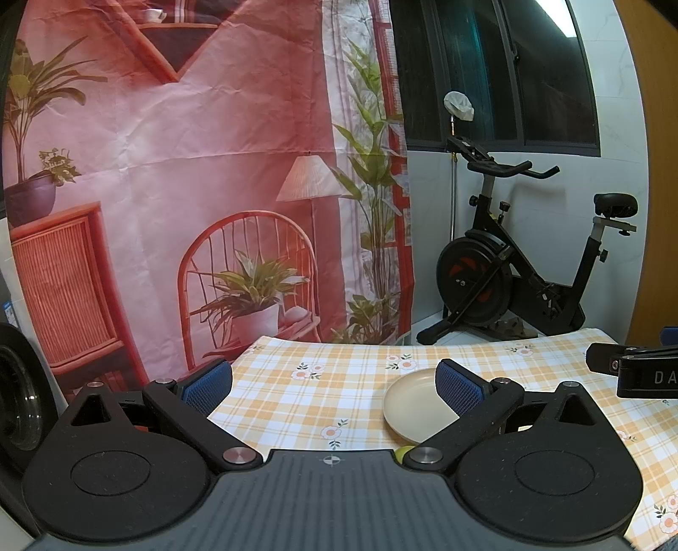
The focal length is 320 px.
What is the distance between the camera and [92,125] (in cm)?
42.3

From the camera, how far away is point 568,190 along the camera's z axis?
1.158 metres

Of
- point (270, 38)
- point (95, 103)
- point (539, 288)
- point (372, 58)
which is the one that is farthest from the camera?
point (539, 288)

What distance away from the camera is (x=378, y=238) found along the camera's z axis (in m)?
1.087

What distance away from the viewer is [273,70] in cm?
67.2

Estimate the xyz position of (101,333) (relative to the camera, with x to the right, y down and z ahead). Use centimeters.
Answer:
(-47.0, 9.6, 51.7)

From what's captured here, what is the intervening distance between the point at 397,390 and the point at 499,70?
1928mm

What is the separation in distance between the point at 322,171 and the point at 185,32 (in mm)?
545

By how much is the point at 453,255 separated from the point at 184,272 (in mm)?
1341

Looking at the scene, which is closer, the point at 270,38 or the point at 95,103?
the point at 95,103

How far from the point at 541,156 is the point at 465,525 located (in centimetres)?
171.8

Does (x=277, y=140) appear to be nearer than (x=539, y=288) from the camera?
Yes

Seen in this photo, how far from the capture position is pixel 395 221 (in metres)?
1.132

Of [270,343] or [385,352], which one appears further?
[270,343]

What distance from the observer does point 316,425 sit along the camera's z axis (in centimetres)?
47.1

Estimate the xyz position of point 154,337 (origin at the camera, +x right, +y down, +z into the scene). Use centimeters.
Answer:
(-38.7, 11.0, 61.3)

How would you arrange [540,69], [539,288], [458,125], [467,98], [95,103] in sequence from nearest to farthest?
[95,103] → [539,288] → [540,69] → [467,98] → [458,125]

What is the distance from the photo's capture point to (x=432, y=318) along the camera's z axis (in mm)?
1821

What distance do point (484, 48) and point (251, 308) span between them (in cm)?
204.3

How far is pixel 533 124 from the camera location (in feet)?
4.256

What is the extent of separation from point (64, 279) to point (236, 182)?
1.439 feet

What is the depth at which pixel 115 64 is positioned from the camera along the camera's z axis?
1.351 feet

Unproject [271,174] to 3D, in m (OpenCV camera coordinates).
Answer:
(-0.149, -0.278, 0.745)
